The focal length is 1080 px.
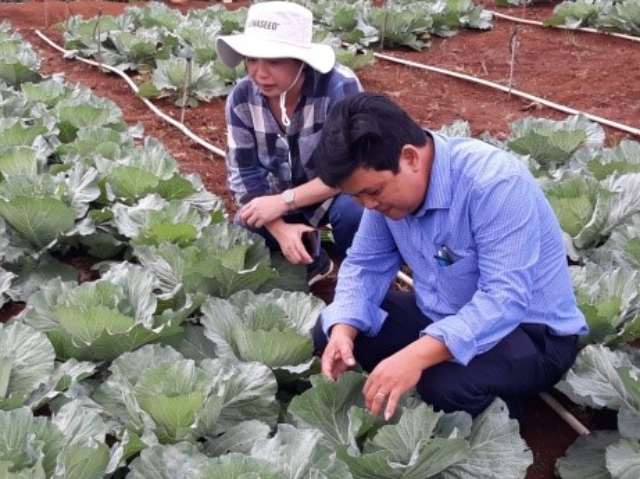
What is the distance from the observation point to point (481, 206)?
2.45m

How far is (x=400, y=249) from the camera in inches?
105

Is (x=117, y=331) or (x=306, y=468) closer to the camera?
(x=306, y=468)

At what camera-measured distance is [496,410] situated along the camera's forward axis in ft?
7.93

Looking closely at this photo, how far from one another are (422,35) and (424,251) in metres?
5.17

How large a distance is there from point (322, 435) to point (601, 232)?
1.65 m

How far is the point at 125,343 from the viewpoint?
274 centimetres

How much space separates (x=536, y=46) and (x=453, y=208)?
5.18 m

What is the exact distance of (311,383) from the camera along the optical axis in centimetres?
260

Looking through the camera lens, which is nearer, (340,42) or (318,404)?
(318,404)

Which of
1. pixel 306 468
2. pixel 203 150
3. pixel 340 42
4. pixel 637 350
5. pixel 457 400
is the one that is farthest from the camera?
pixel 340 42

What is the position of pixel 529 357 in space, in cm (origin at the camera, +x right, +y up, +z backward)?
(48, -27, -259)

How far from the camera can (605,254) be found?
352 centimetres

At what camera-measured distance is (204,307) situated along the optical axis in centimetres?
283

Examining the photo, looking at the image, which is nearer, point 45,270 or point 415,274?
point 415,274

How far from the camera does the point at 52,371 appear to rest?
8.43ft

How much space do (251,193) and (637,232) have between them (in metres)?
1.22

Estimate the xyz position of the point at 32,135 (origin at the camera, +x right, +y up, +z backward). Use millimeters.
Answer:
(-1167, 424, -4290)

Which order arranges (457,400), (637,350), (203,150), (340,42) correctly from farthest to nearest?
(340,42) → (203,150) → (637,350) → (457,400)

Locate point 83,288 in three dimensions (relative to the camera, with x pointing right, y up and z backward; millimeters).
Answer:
(-632, -131, -2852)

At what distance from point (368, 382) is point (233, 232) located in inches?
42.0

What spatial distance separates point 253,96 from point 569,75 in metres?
3.61

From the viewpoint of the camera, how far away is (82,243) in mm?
3681
